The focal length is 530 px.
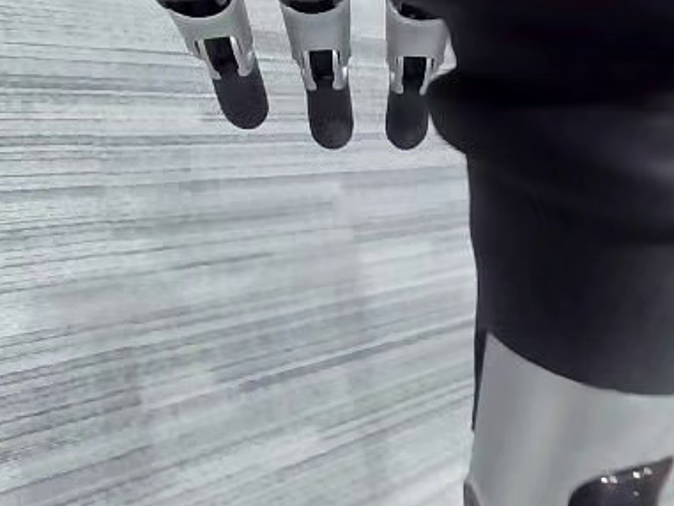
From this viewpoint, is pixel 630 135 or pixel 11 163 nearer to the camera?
pixel 630 135

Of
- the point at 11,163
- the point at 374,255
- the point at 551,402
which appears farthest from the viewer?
the point at 374,255

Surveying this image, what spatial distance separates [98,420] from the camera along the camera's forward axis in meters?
0.563

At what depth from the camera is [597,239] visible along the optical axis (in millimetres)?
56

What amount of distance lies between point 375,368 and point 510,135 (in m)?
0.651

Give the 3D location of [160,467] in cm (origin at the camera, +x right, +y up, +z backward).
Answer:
(-16.9, -20.9, -58.2)

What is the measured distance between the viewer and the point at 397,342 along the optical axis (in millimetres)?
706

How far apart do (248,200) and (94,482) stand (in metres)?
0.306

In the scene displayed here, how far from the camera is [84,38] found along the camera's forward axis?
0.580 meters

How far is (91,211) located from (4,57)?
162 millimetres

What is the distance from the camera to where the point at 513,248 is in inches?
2.54

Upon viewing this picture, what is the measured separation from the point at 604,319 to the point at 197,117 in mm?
611

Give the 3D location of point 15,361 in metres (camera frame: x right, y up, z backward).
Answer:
(-0.280, -0.094, -0.542)

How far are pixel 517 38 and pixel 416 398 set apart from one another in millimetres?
697

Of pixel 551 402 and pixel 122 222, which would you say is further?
pixel 122 222

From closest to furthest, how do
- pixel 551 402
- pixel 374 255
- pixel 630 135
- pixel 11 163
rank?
pixel 630 135 < pixel 551 402 < pixel 11 163 < pixel 374 255

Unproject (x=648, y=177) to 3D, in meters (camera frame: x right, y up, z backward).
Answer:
(0.032, 0.008, -0.051)

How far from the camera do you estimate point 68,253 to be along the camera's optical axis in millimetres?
562

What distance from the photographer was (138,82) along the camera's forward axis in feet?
1.961

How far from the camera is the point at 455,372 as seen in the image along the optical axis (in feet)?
2.440

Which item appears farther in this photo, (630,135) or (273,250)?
(273,250)

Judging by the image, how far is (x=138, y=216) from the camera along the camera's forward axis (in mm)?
589

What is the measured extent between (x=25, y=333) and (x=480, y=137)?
0.572 m
